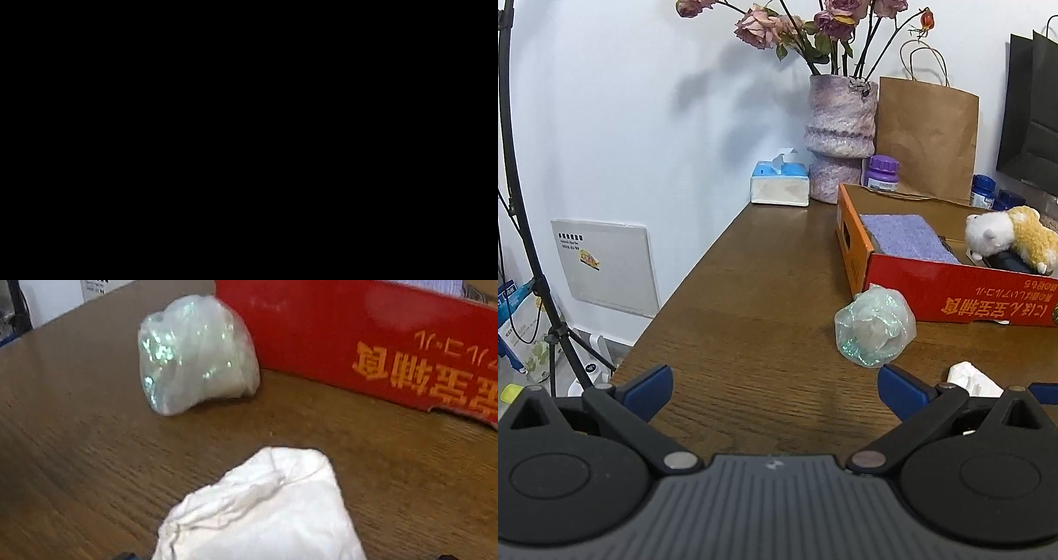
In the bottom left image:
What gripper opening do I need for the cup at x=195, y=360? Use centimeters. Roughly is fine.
Approx. 6 centimeters

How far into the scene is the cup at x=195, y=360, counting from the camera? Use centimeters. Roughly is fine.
Approx. 20 centimeters

